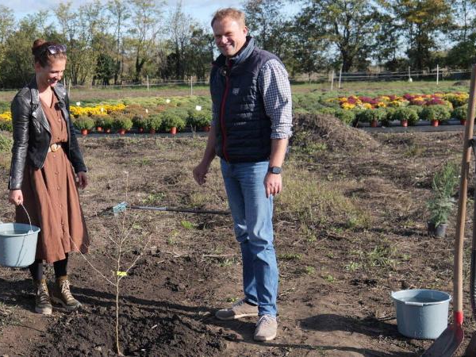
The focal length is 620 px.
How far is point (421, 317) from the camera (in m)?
3.244
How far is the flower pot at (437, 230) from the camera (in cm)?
522.3
